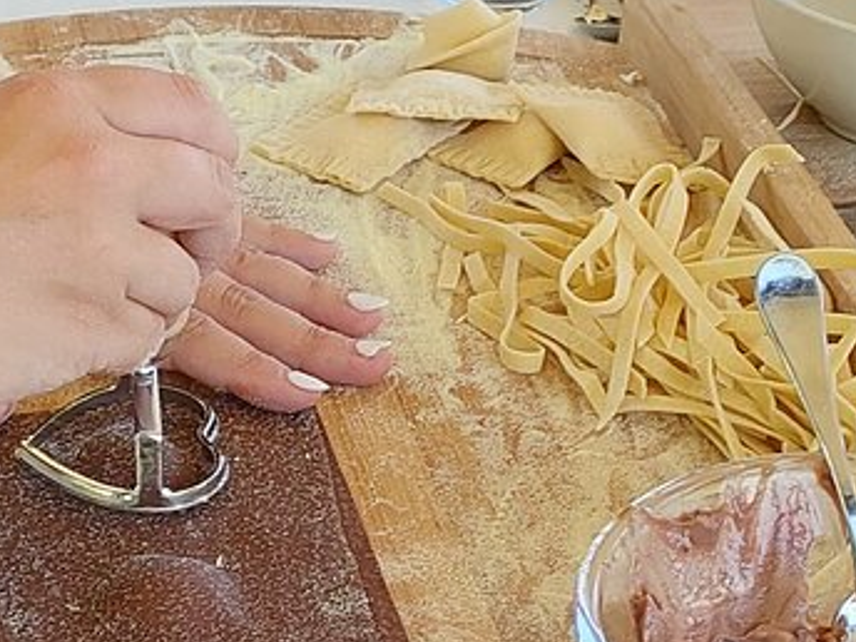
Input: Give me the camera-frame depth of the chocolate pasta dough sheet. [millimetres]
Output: About 877mm.
